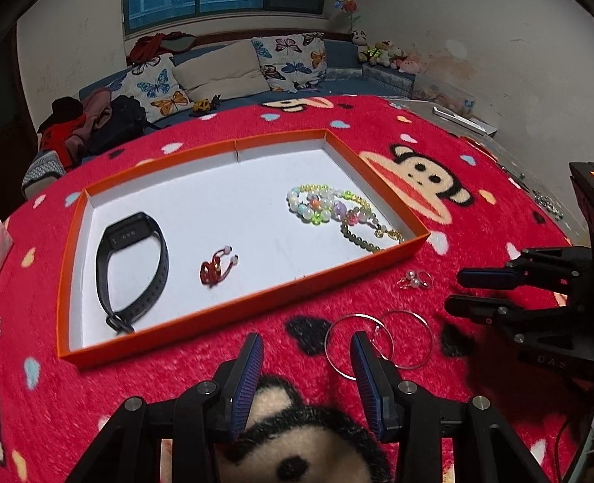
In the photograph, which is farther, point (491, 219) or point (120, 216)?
point (491, 219)

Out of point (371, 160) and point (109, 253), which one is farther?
point (371, 160)

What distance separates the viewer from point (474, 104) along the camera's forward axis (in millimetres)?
1382

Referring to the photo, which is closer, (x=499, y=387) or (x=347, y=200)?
(x=499, y=387)

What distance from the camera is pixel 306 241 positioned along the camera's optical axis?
216 millimetres

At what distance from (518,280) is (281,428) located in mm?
205

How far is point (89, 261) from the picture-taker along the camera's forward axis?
18.4 centimetres

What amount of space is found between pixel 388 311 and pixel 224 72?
1.80 m

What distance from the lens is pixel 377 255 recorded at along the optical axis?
17.5 centimetres

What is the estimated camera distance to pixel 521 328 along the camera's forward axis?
0.349ft

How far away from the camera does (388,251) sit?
0.587 ft

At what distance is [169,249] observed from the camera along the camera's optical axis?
0.20 metres

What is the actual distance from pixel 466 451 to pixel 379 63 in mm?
2473

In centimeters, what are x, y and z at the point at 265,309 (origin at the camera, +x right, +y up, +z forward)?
(-2.2, -4.6, 16.8)

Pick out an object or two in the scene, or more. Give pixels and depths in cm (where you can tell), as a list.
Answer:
- black wristband (133,269): 18.4 cm
- small ring (416,279)
- small red charm (214,268): 18.1 cm
- orange tray (264,293): 14.9 cm

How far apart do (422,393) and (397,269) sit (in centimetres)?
15.4

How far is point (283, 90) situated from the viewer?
5.149 feet

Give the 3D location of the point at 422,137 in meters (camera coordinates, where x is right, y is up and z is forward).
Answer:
(0.222, 0.193, 0.394)
